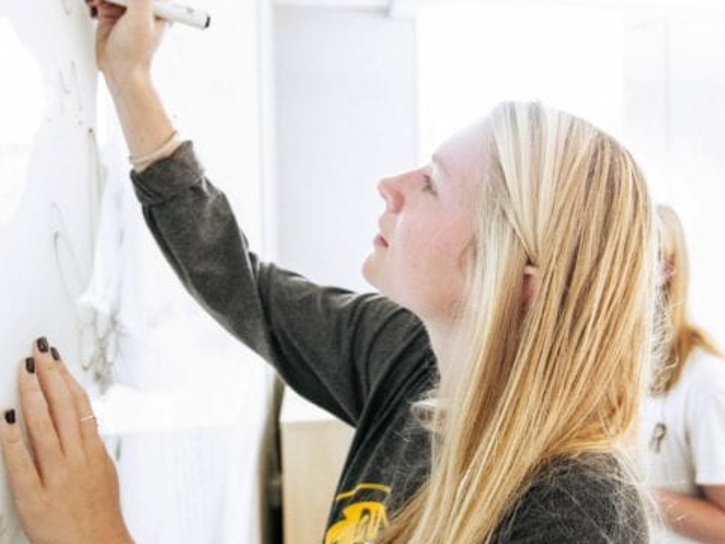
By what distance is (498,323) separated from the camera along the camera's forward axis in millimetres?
667

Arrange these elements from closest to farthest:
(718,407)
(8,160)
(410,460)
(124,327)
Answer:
(8,160), (124,327), (410,460), (718,407)

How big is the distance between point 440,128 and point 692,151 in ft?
5.09

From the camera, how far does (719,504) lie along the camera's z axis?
1132 mm

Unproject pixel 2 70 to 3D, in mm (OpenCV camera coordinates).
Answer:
(-201, -114, 378)

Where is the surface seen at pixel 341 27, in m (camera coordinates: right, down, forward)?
(-0.12, -1.40, 3.69)

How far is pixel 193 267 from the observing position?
869mm

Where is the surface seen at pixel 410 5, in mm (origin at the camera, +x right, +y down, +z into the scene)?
(272, -1479, 3525)

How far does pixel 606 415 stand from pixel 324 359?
469mm

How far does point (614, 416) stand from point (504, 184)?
270mm

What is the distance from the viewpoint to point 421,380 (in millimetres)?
901

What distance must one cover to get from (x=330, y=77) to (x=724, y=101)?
2.41 metres

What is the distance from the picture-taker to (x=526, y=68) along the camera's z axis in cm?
378

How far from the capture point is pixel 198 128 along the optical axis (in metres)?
1.00

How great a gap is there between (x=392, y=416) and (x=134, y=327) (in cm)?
37

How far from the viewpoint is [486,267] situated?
674 millimetres

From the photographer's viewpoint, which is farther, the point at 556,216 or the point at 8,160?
the point at 556,216

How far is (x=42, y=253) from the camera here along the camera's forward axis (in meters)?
0.45

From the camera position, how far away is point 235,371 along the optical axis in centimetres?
143

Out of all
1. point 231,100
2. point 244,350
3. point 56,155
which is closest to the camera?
point 56,155

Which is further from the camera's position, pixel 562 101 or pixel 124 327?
pixel 562 101

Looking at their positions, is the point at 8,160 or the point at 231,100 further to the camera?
the point at 231,100

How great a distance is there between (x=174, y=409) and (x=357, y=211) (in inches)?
118
